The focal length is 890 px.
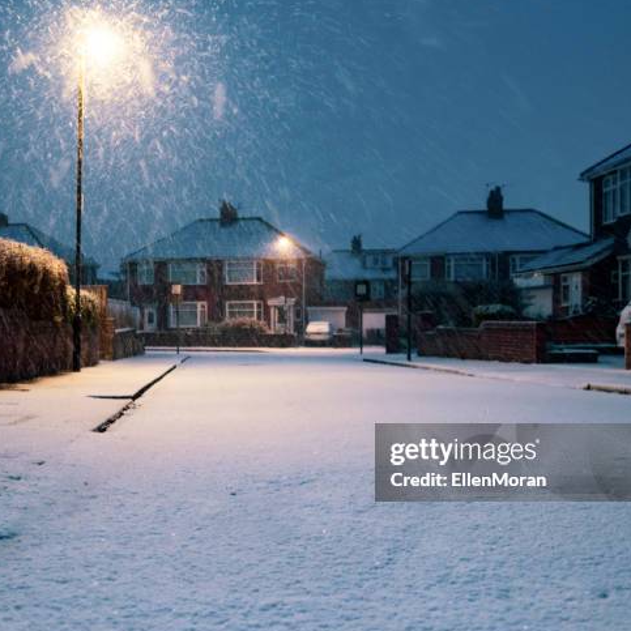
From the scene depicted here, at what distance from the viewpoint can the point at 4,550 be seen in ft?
15.9

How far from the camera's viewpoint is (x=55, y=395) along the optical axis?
49.4ft

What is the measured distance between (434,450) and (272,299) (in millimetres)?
59728

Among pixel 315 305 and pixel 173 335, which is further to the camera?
pixel 315 305

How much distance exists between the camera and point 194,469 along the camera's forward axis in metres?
7.66

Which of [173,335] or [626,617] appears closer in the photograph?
[626,617]

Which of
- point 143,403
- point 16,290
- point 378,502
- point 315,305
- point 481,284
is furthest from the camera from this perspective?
point 315,305

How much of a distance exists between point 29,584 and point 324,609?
1.44 metres

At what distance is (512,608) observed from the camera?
3.92m

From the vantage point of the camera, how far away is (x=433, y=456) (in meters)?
8.53

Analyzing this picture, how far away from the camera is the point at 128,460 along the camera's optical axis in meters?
8.19

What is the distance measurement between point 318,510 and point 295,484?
3.22 feet

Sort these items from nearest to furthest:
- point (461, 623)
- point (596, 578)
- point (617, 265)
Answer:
point (461, 623)
point (596, 578)
point (617, 265)

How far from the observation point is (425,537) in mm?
5295

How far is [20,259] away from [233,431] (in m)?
9.21

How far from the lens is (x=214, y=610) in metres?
3.86

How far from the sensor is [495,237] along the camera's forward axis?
6397 centimetres

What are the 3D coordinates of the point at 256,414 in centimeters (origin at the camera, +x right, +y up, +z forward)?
(-82, -139, 1247)

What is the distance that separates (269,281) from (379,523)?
6321 centimetres

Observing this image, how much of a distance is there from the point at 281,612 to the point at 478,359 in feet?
89.1

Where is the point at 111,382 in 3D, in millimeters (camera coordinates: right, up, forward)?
(-4261, -1393, 18579)

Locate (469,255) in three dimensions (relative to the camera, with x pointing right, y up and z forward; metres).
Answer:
(10.81, 4.21, 62.85)

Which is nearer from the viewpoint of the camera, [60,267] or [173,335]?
[60,267]
